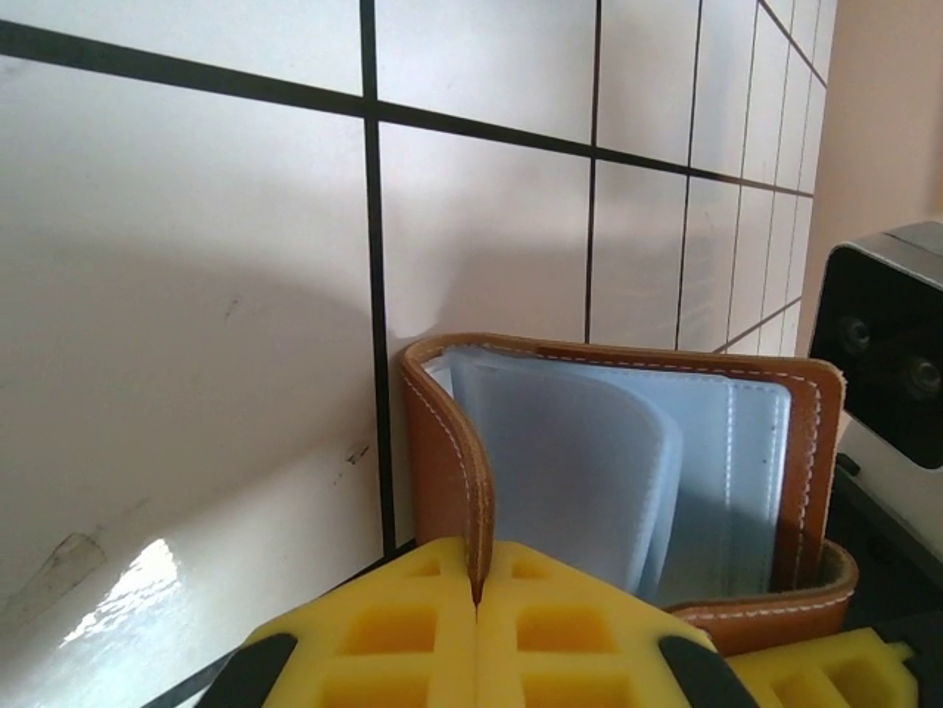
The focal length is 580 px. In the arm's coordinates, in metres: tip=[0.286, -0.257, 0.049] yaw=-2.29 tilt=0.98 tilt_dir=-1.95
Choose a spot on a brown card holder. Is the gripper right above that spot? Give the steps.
Brown card holder: pixel (803, 605)
Where the gripper would land: (313, 506)
Gap right in the picture ~ 0.044 m
Gap up in the picture ~ -0.014 m
Picture right, in the arm's axes = (cos(yaw), sin(yaw)) = (cos(-2.29), sin(-2.29)) = (-0.659, -0.752)
Picture up, in the arm's axes = (-sin(yaw), cos(yaw)) = (0.752, -0.659)
Move = gap right * picture right + gap up * picture up = 0.044 * (-0.659, -0.752) + (-0.014) * (0.752, -0.659) = (-0.040, -0.024) m
Target = tip + move = (0.286, -0.257) + (-0.040, -0.024) = (0.246, -0.281) m
Length of the move = sqrt((-0.040)**2 + (-0.024)**2) = 0.047 m
Lined up (within 0.02 m)? 0.047 >= 0.02, so no
